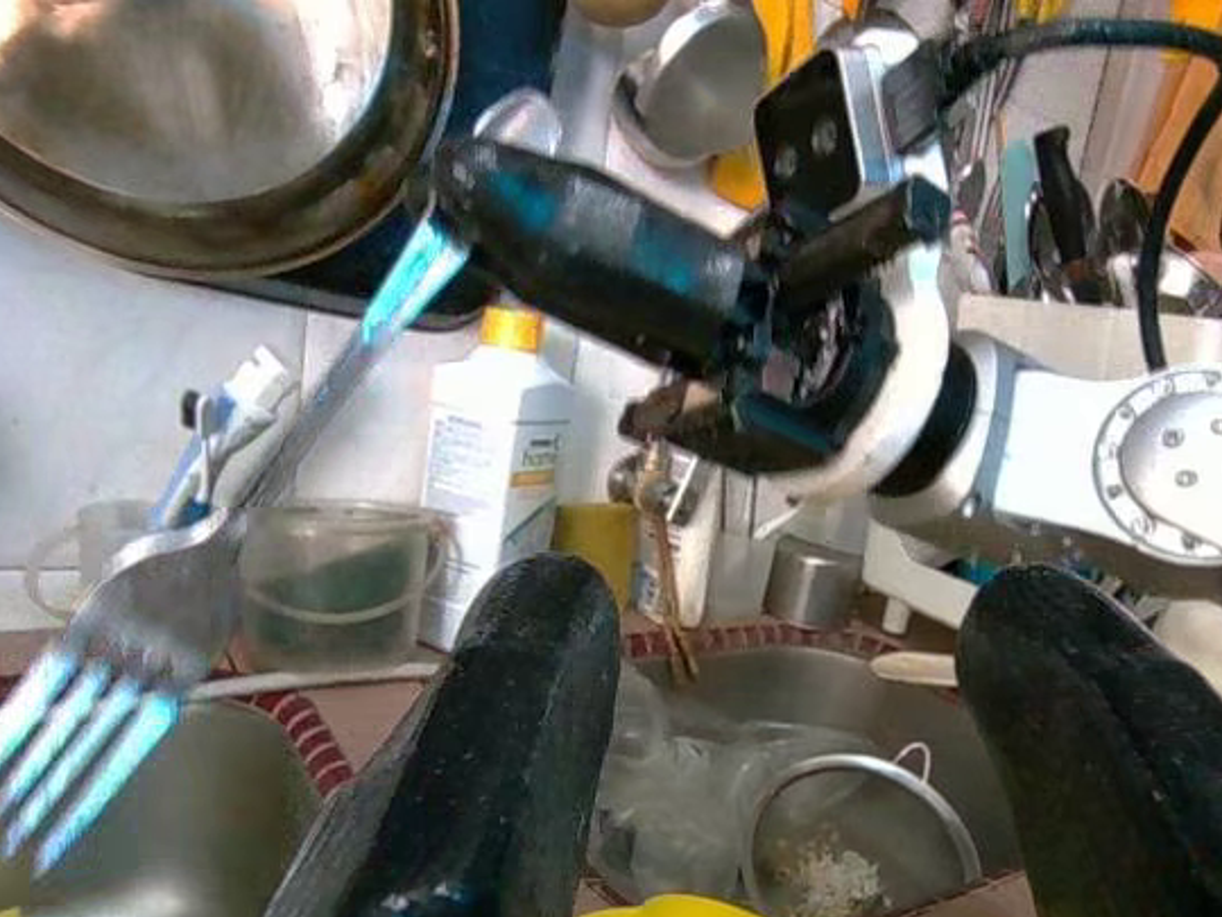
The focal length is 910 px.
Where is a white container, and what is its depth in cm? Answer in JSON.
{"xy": [498, 401], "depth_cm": 57.1}
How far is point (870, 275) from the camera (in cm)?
21.8
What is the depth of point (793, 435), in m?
0.231
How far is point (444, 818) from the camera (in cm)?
5.9
